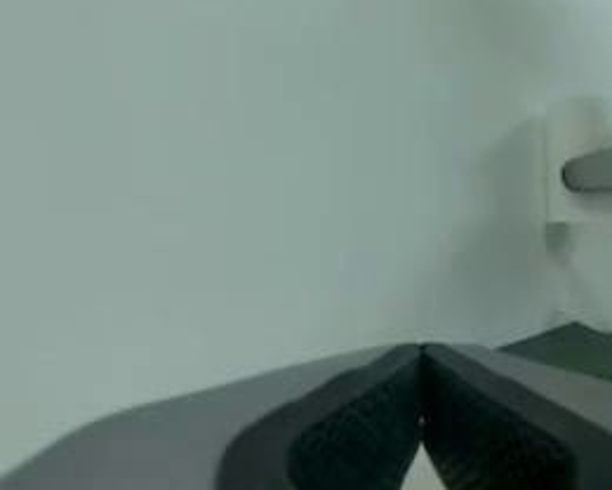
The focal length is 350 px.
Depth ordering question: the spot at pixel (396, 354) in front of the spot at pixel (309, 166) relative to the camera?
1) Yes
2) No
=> 1
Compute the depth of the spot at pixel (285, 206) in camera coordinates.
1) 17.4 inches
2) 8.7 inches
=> 2
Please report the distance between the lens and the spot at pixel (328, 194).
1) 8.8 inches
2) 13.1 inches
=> 1
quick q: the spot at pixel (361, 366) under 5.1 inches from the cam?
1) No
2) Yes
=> 2
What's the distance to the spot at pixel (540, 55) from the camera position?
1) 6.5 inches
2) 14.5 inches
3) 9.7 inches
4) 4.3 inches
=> 3
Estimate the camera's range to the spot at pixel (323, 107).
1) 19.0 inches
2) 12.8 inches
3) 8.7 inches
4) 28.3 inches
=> 3
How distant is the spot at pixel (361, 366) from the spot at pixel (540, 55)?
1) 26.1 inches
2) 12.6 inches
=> 2
